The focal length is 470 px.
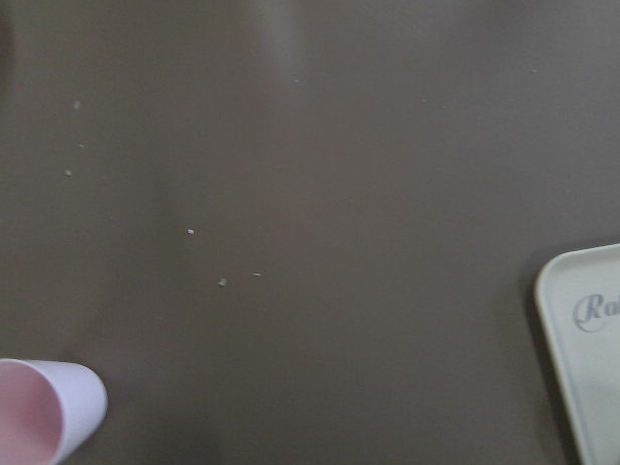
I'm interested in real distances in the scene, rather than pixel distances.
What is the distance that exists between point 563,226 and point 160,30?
1.247 feet

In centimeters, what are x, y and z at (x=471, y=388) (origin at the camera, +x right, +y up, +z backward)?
(12.2, -11.9, -35.8)

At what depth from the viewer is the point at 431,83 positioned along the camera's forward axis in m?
0.403

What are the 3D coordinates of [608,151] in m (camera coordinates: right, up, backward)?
(0.248, 0.067, -0.391)

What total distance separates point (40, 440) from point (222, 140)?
0.266 meters

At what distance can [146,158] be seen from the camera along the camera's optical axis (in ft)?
1.283

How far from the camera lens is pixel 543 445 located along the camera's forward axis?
35.0 centimetres

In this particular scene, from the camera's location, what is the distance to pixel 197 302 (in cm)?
37.0

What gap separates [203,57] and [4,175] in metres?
0.194

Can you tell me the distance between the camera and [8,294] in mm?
371

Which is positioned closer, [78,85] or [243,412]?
[243,412]

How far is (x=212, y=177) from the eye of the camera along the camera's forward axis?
0.388 m

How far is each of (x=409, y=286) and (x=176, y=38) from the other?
29.2 centimetres

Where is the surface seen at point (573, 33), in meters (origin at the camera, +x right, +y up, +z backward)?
(0.230, 0.174, -0.411)

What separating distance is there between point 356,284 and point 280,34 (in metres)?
0.228

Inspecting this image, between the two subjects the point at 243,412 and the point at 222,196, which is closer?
the point at 243,412

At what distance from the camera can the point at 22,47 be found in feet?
1.344

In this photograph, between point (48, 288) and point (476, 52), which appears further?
point (476, 52)

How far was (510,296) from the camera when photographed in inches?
14.57

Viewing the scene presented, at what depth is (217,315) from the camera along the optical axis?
1.207ft

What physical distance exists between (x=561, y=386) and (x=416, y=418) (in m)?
0.112
